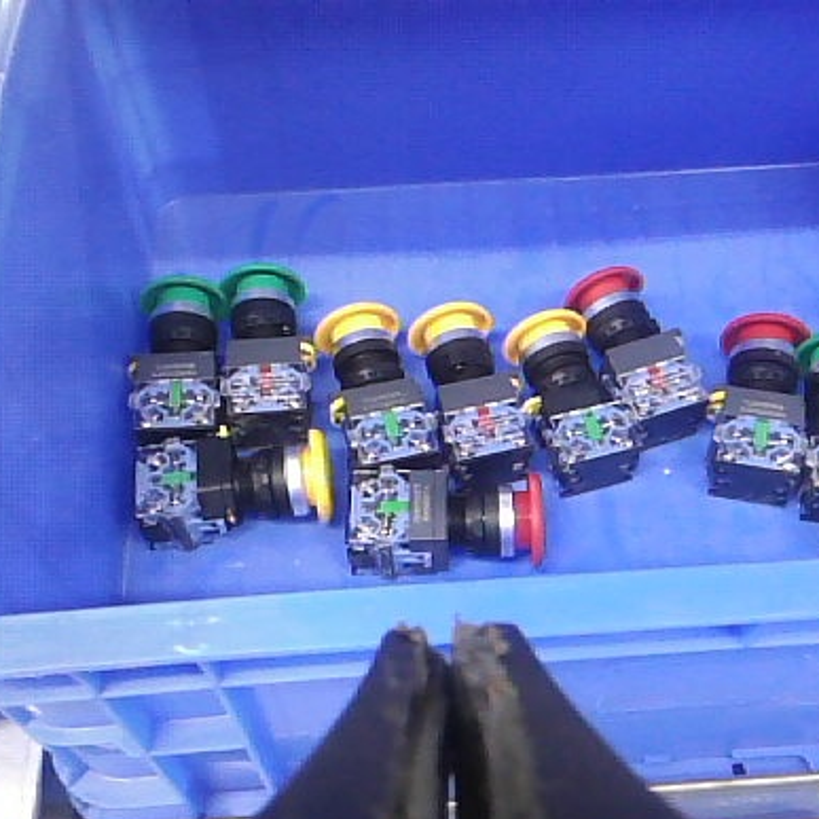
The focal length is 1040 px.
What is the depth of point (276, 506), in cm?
40.9
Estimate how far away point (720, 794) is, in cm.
35.4
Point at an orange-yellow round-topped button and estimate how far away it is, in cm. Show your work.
Location: (371, 316)
Endpoints: (313, 336), (397, 314)
Size in pixels = sqrt((397 - 313)**2 + (336 - 314)**2) = 87 px
True size ~ 3.7 cm
Depth = focal length * true size / size in pixels = 1040 * 3.7 / 87 = 44.2 cm
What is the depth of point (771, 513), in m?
0.430
